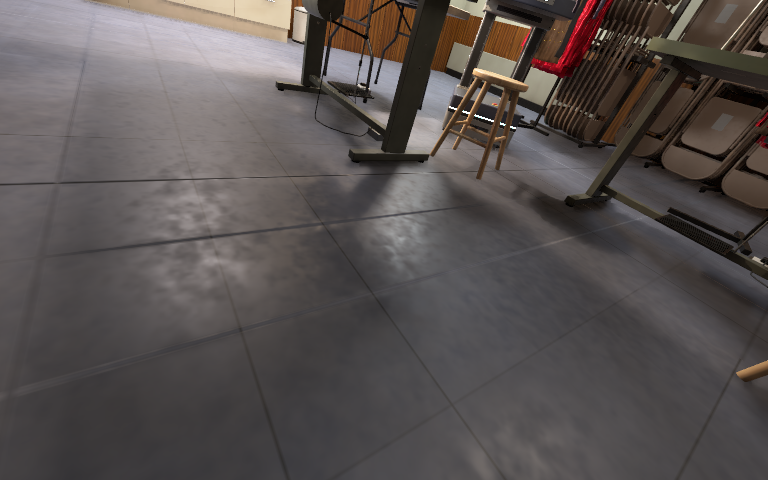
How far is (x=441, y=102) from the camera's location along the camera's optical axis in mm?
3242

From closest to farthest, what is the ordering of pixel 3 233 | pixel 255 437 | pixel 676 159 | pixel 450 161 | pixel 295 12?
1. pixel 255 437
2. pixel 3 233
3. pixel 450 161
4. pixel 676 159
5. pixel 295 12

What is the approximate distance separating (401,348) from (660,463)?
54.1 centimetres

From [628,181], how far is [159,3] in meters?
4.538

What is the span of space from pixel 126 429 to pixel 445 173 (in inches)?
57.81

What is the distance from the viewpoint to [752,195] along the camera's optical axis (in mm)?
2671

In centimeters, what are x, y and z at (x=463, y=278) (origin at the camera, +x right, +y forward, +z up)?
(23.4, 93.1, -11.3)

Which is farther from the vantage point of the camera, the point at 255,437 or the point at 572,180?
the point at 572,180

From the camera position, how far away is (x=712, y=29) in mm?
2712

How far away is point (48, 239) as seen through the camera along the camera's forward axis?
67.2cm

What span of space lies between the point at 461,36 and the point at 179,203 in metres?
6.043

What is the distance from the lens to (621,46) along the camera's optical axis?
9.128ft

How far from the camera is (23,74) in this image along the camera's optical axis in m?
1.286

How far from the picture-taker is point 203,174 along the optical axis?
1.027 m

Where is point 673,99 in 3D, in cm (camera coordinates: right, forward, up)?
(273.4, 298.9, 132.7)

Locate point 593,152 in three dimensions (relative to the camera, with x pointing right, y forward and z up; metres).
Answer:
(2.082, 3.145, 0.870)

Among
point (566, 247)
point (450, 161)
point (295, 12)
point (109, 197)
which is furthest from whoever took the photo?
point (295, 12)

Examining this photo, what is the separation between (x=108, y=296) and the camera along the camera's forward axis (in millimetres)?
602

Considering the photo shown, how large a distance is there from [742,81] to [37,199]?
252.2 centimetres

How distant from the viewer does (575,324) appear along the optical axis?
0.891m

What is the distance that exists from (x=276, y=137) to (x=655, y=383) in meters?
1.554

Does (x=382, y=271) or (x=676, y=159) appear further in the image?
(x=676, y=159)

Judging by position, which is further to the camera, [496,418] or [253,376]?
[496,418]
